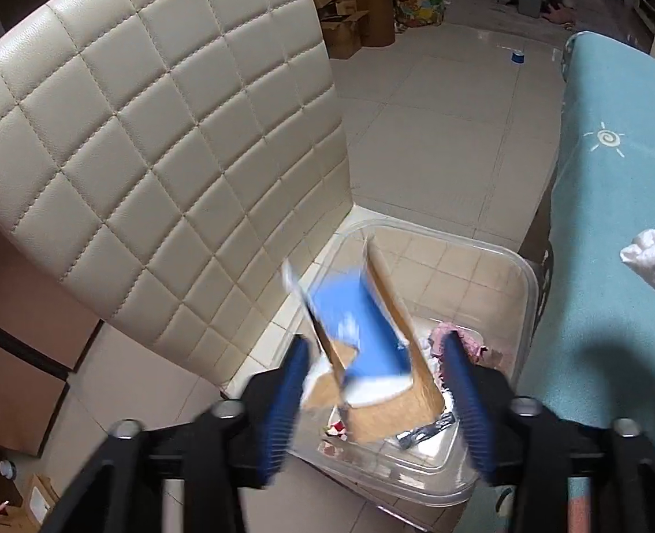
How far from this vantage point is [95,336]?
116.0cm

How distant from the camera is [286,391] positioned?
0.306 feet

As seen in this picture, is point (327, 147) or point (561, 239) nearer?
point (561, 239)

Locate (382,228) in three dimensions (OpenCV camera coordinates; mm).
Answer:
(62, -43, 401)

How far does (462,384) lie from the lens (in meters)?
0.089

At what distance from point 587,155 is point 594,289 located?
0.443 feet

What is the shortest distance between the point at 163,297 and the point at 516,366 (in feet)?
1.134

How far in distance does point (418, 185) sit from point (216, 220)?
1.004m

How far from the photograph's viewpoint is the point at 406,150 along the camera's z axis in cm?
134.5

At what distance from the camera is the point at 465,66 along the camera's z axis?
1.644 m

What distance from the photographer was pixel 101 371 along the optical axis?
1077mm

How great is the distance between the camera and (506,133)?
130.6cm

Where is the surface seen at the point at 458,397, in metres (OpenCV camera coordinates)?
(0.036, 0.038, 0.092)

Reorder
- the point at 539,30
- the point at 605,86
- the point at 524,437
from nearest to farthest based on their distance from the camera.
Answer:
1. the point at 524,437
2. the point at 605,86
3. the point at 539,30

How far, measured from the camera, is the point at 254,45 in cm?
30.7

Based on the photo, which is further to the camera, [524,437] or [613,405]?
[613,405]

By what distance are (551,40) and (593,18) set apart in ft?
3.956

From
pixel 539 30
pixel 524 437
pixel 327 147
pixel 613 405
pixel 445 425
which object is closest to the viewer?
pixel 524 437

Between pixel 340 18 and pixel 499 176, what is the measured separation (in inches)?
52.22

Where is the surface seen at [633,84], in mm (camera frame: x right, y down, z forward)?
(350, -213, 255)

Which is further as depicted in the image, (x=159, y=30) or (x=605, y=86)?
(x=605, y=86)

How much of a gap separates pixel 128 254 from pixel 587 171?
0.394m

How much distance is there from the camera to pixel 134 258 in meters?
0.291
